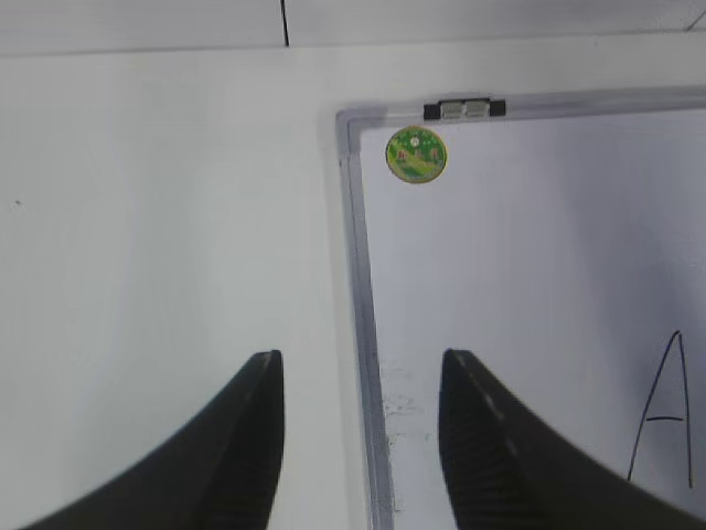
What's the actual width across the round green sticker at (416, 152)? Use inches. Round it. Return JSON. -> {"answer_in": 2}
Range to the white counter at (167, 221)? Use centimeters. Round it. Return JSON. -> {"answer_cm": 46}
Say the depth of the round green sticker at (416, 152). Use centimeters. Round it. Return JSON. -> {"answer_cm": 48}
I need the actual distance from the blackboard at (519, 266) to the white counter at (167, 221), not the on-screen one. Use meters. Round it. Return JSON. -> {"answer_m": 0.30}
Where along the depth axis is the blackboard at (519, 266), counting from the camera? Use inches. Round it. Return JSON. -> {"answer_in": 18}
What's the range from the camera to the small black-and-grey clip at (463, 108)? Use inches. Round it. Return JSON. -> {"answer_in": 19}
